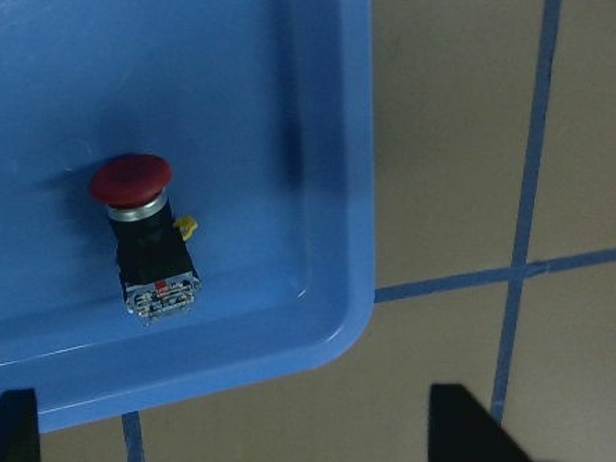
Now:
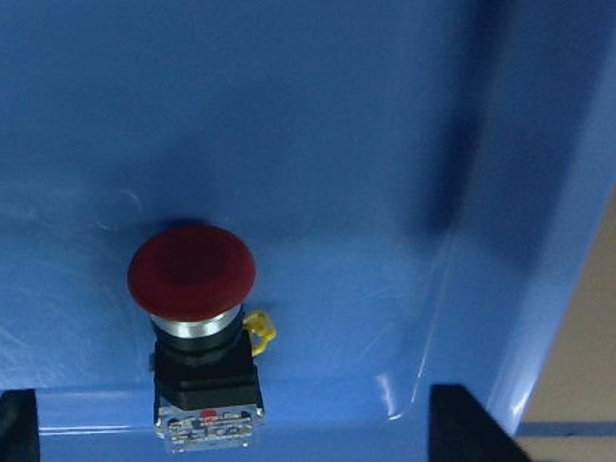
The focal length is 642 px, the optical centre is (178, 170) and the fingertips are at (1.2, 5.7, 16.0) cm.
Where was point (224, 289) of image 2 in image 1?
[153, 180]
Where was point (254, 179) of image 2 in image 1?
[161, 117]
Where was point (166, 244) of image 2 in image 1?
[111, 167]
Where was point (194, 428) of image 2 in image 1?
[153, 300]
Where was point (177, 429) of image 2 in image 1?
[142, 303]
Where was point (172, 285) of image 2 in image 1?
[118, 183]
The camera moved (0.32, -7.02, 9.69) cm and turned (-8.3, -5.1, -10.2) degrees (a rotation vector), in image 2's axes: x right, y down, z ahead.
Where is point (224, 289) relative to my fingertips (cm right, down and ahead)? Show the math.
Match in image 1: (153, 180)
Lens distortion: small
Without the rotation = (153, 180) rotated by (8.3, 5.1, 10.2) degrees = (217, 87)
Disparity in y = 87 - 289 = -202 px
Pixels from centre = 87 - 170 = -83 px
Depth = (focal length · move down - pixels from centre · move ahead) / disparity = (642 · (-7.02) - (-83) · 9.69) / (-202) = (-4506.84 - (-804.27)) / (-202) = -3702.57 / (-202) = 18.3 cm
Right of the camera = (x - centre x) · depth / focal length = (224 - 178) · 18.3 / 642 = 1.3 cm
Down from the camera = (y - centre y) · depth / focal length = (289 - 170) · 18.3 / 642 = 3.4 cm
Offset = (right, down, depth) - fingertips = (1.3, 3.4, 18.3) - (1.2, 5.7, 16.0) = (0.1, -2.3, 2.3) cm
Would closing now pinch that exact spot? no
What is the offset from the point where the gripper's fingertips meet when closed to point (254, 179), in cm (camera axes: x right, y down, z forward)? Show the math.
Match in image 1: (161, 117)
Lens distortion: small
Without the rotation = (161, 117) rotated by (8.3, 5.1, 10.2) degrees = (237, 25)
Disparity in y = 25 - 179 = -154 px
Pixels from centre = 25 - 170 = -145 px
Depth = (focal length · move down - pixels from centre · move ahead) / disparity = (642 · (-7.02) - (-145) · 9.69) / (-154) = (-4506.84 - (-1405.05)) / (-154) = -3101.79 / (-154) = 20.1 cm
Right of the camera = (x - centre x) · depth / focal length = (254 - 178) · 20.1 / 642 = 2.4 cm
Down from the camera = (y - centre y) · depth / focal length = (179 - 170) · 20.1 / 642 = 0.3 cm
Offset = (right, down, depth) - fingertips = (2.4, 0.3, 20.1) - (1.2, 5.7, 16.0) = (1.2, -5.4, 4.1) cm
Would closing now pinch that exact spot? no
